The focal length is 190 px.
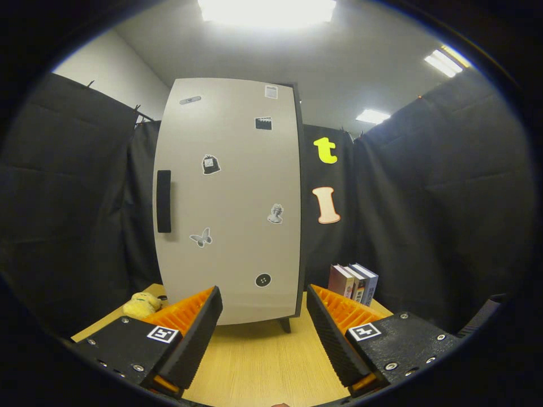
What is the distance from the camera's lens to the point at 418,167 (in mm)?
761

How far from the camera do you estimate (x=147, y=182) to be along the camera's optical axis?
1.08 metres

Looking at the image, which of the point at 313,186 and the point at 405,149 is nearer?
the point at 405,149

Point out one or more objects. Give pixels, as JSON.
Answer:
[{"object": "dark vertical handle", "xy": [163, 200]}, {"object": "small yellow plush toy", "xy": [141, 305]}, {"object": "bust", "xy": [275, 213]}, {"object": "butterfly", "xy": [202, 238]}, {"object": "cabinet", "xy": [231, 198]}, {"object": "desk", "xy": [262, 361]}]

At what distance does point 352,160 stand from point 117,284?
195.2 centimetres

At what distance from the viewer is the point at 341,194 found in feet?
4.16

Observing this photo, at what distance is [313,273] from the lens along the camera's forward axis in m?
1.13

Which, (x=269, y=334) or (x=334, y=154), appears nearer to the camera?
(x=269, y=334)

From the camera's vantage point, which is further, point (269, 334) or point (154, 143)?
point (154, 143)

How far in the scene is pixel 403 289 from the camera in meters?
0.71

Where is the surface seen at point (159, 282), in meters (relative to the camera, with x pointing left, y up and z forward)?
(0.743, -0.596, 0.964)

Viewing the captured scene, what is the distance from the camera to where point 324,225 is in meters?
1.21

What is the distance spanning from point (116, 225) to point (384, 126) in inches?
77.00

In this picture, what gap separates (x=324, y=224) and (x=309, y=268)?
1.175ft

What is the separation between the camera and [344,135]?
53.59 inches

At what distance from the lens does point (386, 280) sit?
0.82 meters

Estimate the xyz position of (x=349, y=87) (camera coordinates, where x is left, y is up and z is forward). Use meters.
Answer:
(-1.054, 1.786, 1.842)

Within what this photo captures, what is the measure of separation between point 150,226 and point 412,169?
1.65 metres
